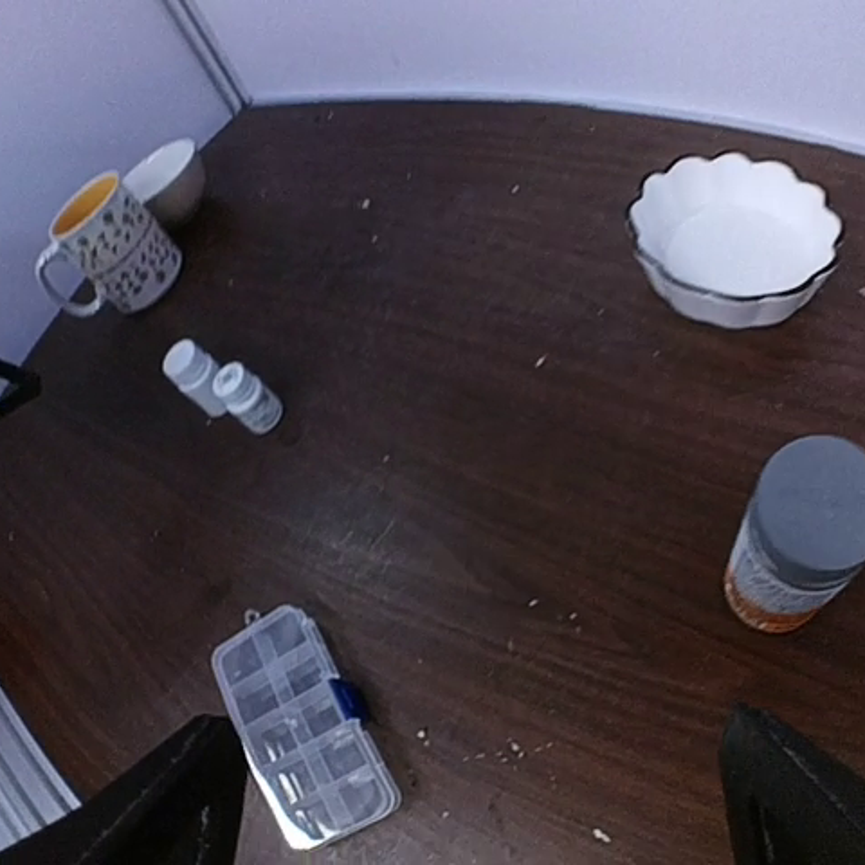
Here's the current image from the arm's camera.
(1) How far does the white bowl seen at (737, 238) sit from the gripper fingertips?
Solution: Looks like 385mm.
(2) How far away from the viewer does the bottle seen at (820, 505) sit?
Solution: Roughly 187mm from the viewpoint.
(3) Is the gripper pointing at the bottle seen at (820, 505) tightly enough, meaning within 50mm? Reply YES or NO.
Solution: NO.
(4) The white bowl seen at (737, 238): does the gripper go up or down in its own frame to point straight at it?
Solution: Go up.
